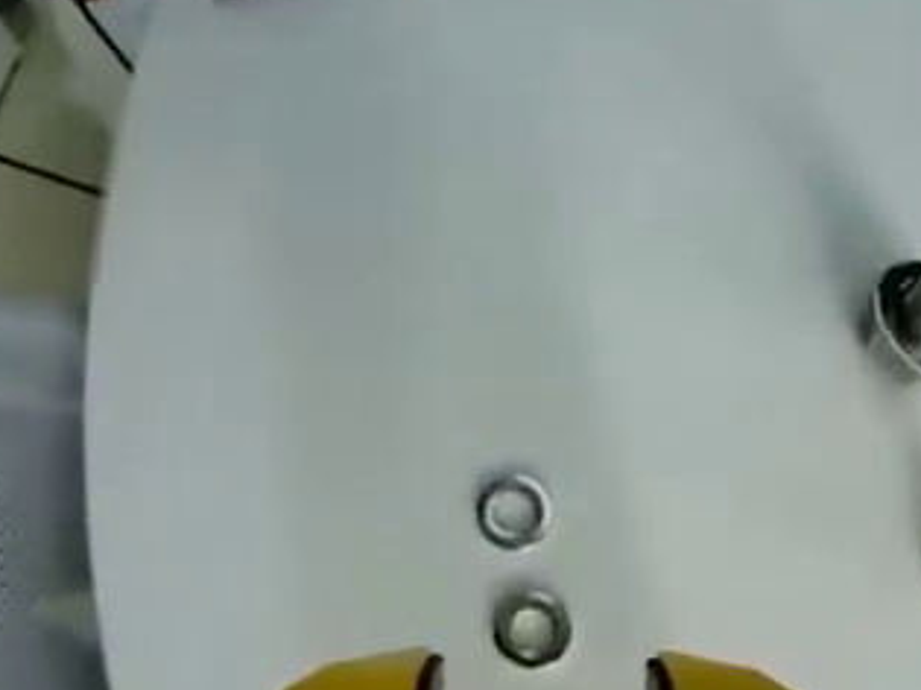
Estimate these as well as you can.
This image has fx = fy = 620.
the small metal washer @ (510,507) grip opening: 1.8 cm
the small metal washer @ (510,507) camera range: 15.4 cm
